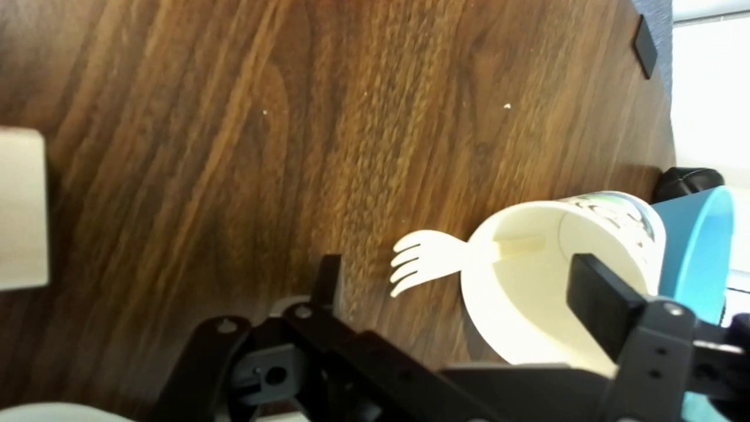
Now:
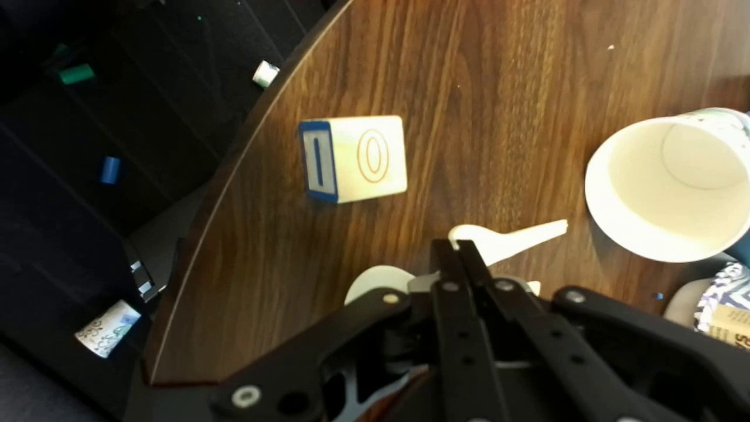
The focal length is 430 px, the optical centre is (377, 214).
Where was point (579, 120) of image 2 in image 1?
[458, 188]
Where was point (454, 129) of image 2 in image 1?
[249, 175]
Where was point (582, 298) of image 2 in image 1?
on the gripper
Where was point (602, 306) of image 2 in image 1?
on the gripper
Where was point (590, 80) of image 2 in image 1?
[477, 140]
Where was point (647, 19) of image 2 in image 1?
[553, 83]
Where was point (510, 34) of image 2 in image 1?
[364, 57]
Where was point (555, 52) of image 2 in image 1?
[432, 96]
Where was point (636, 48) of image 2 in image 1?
[537, 113]
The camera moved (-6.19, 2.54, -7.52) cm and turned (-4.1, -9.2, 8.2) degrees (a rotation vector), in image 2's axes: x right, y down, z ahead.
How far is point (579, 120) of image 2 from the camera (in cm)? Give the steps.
In image 1: (458, 188)
Lens distortion: small
Corrected for the turn = (458, 188) rotated by (4.1, 9.2, -8.2) degrees = (526, 138)
Parallax in x = 526 - 579 = -53 px
Pixels from centre = 526 - 377 = 149 px
Depth = (focal length * move right - pixels from centre * move ahead) / parallax = (430 * (-6.19) - 149 * (-7.52)) / (-53) = (-2661.7 - (-1120.48)) / (-53) = -1541.22 / (-53) = 29.1 cm
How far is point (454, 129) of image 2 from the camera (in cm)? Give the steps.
In image 1: (249, 175)
Lens distortion: small
Corrected for the turn = (249, 175) rotated by (4.1, 9.2, -8.2) degrees = (314, 159)
Parallax in x = 314 - 454 = -140 px
Pixels from centre = 314 - 377 = -63 px
Depth = (focal length * move right - pixels from centre * move ahead) / parallax = (430 * (-6.19) - (-63) * (-7.52)) / (-140) = (-2661.7 - 473.76) / (-140) = -3135.46 / (-140) = 22.4 cm
